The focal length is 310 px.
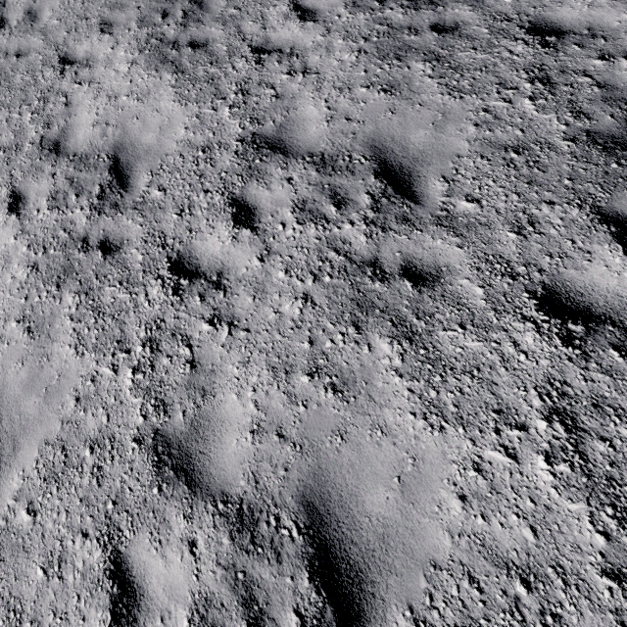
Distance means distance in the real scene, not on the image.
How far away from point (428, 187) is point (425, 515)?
3362 mm

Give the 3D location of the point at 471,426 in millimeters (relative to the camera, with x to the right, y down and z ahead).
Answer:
(1377, 985, 2729)

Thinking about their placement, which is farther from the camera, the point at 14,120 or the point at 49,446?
the point at 14,120

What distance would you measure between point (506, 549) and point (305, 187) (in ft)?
13.5

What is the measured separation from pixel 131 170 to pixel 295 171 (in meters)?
2.67

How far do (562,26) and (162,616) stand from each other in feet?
26.8

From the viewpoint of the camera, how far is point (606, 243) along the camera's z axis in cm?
304

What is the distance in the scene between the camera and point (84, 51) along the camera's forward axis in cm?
620

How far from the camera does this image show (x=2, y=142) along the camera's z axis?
5789 mm

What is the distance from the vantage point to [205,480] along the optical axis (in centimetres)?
302

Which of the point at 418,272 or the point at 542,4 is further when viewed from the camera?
the point at 542,4

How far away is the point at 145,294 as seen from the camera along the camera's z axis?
3.98 metres

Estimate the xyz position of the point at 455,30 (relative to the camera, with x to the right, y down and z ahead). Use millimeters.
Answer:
(2080, -4152, 4605)

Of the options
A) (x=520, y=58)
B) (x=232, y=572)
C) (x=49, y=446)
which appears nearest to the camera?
(x=232, y=572)

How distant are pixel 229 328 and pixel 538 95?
4.73m

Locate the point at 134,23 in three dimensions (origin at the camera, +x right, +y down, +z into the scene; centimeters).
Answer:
(-353, -574, 620)

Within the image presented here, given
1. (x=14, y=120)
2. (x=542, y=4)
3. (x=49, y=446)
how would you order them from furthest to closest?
(x=14, y=120) → (x=542, y=4) → (x=49, y=446)

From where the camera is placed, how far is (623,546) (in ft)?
7.40

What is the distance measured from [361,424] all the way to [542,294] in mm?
2127

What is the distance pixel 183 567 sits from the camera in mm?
2807

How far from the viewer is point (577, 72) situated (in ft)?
12.8

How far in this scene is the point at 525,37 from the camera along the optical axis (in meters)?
4.30

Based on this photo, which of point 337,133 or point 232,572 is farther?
point 337,133
